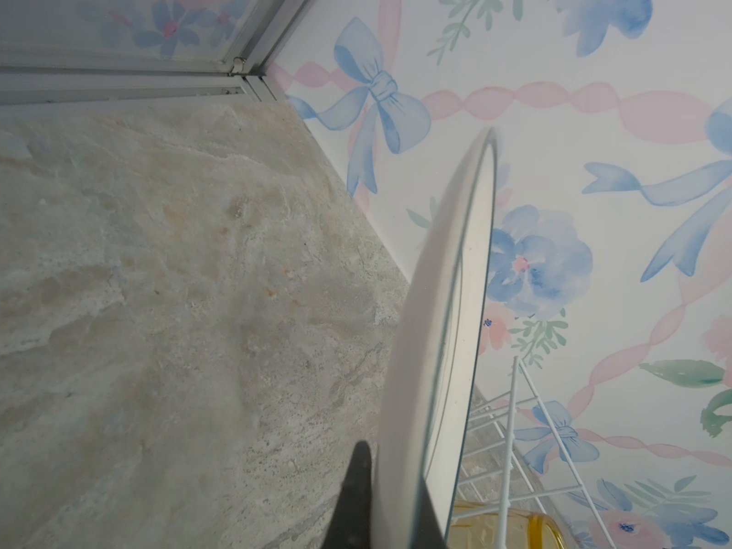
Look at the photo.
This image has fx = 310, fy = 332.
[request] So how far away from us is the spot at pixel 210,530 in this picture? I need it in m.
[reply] 0.163m
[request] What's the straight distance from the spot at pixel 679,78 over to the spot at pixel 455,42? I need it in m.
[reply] 0.210m
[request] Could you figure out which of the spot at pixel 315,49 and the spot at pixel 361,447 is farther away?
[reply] The spot at pixel 315,49
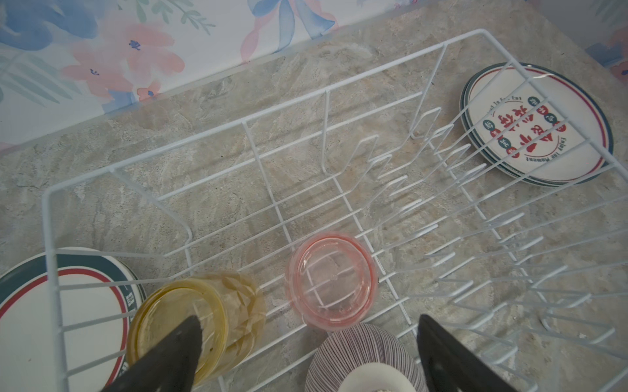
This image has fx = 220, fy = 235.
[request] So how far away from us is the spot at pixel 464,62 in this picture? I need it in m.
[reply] 0.389m
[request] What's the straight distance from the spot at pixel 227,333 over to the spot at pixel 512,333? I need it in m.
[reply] 0.309m
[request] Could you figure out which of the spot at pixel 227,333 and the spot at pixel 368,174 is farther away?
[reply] The spot at pixel 368,174
